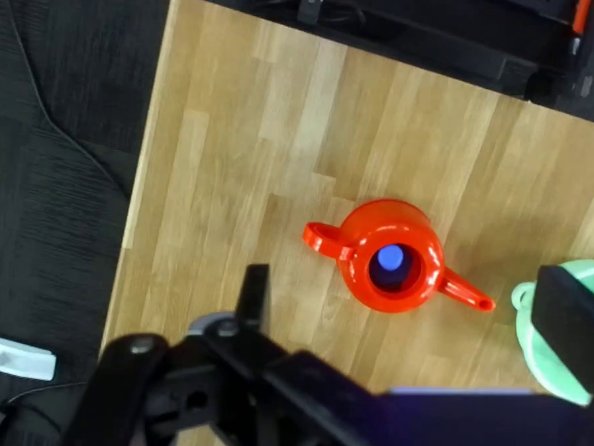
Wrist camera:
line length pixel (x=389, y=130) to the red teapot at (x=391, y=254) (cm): 13.6
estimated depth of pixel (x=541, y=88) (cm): 52.2
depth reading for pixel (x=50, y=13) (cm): 121.3
